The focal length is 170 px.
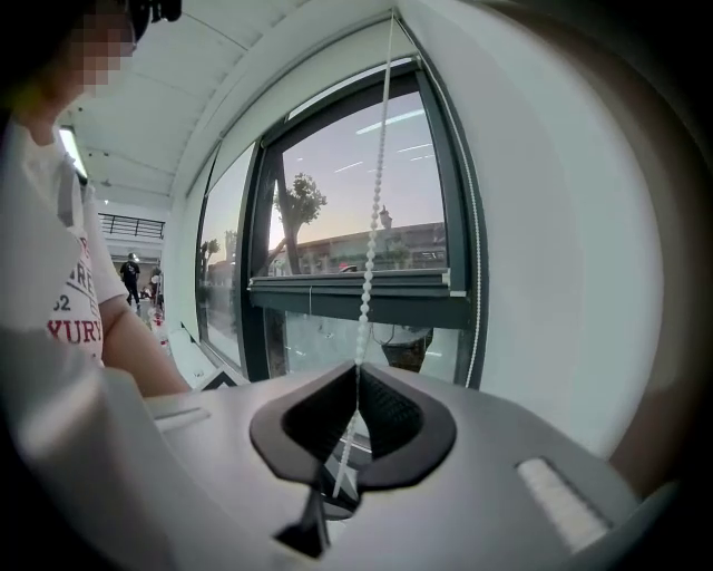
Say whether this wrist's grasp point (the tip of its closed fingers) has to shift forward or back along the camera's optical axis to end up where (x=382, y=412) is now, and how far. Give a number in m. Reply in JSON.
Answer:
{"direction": "back", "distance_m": 0.029}

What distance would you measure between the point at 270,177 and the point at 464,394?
0.941 metres

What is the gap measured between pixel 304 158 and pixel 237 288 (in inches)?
24.72

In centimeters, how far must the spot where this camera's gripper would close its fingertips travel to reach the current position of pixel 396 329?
38.5

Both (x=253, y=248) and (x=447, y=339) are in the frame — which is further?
(x=253, y=248)

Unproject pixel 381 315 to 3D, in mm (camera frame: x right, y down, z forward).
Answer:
(50, 81, 409)

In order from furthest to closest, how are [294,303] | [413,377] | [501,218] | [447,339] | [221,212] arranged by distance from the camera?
[221,212]
[294,303]
[447,339]
[501,218]
[413,377]

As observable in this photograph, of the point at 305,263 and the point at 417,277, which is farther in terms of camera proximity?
the point at 305,263

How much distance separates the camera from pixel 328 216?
51.8 centimetres

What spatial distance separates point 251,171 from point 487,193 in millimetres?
957

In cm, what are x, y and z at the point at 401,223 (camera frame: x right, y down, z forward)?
(10.1, -14.8, 40.7)

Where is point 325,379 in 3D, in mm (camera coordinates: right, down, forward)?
(-18, 50, 79)

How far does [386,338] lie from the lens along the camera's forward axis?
0.485 m

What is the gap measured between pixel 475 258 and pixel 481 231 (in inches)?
2.13

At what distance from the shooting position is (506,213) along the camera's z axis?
0.249 metres

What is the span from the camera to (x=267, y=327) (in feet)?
2.429

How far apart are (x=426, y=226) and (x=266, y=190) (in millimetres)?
729

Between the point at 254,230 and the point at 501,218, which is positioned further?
the point at 254,230

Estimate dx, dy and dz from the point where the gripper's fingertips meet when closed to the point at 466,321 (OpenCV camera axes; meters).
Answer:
(0.231, 0.032, 0.214)

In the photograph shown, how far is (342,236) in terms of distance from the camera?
1.617ft

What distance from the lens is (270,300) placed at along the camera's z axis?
61.2 centimetres

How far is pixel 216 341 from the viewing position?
1280 millimetres

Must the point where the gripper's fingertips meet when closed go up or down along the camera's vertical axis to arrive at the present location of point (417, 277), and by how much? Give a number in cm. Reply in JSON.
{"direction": "up", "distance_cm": 6.4}

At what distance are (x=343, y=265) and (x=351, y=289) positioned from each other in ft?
0.292

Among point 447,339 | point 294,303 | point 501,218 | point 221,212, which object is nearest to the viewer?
point 501,218

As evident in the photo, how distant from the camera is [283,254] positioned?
2.030ft

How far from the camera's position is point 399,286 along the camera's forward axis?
380 millimetres
